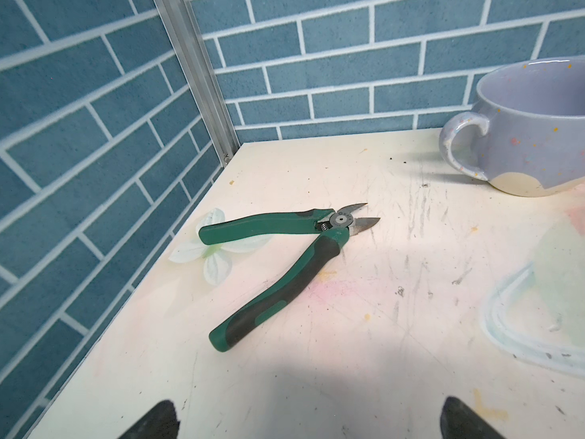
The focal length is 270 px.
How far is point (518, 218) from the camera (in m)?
0.236
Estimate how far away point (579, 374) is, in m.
0.154
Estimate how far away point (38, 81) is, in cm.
23.9
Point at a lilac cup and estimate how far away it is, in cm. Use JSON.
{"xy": [562, 126], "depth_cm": 18.5}
